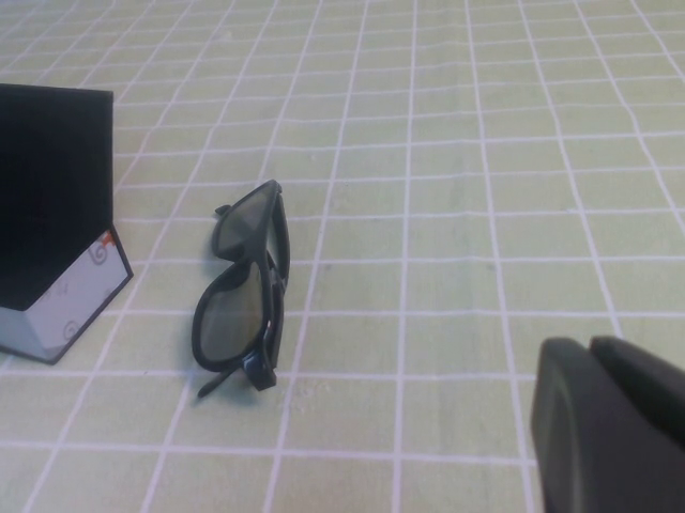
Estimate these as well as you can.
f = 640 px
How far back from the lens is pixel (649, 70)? About 47.4 centimeters
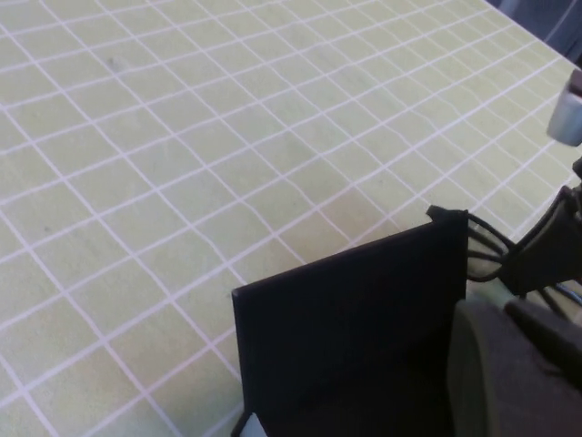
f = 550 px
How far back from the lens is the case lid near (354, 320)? About 31.1 centimeters
